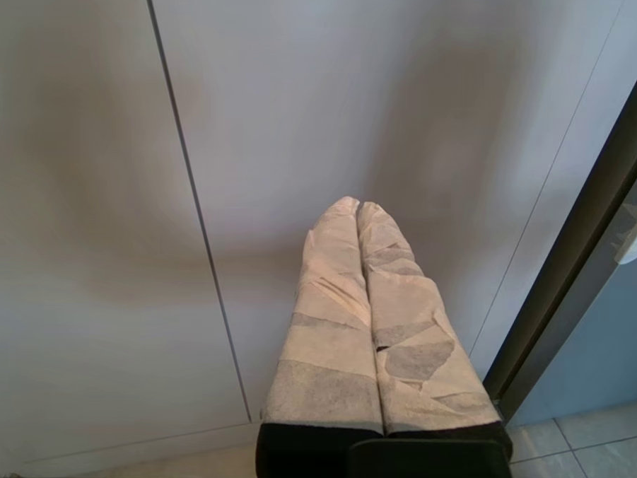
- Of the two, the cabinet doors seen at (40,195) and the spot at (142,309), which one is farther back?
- The spot at (142,309).
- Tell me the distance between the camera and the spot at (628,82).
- ~51.3 centimeters.
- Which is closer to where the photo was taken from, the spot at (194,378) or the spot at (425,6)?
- The spot at (425,6).
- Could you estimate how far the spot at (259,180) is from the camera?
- ~49.0 centimeters.
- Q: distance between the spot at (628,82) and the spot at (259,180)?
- ~42.1 centimeters.
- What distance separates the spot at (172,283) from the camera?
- ~57.1 centimeters.
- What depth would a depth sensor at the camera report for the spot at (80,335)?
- ~60.0 centimeters.
